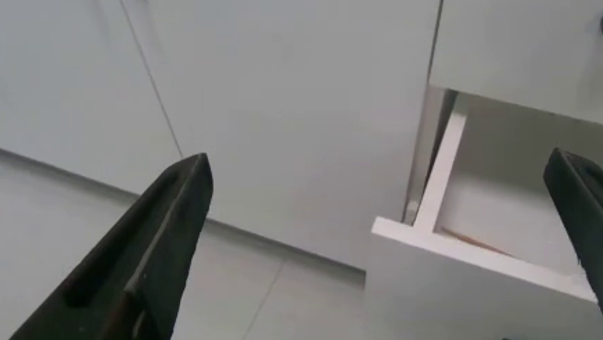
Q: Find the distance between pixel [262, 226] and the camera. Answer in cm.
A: 71.2 cm.
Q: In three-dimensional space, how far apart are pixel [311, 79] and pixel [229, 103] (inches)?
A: 4.7 in.
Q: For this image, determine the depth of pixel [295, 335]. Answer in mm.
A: 696 mm.
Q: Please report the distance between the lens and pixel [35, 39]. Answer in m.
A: 0.603 m.
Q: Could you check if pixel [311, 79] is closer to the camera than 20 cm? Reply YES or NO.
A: NO.
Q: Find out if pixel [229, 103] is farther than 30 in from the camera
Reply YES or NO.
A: NO.
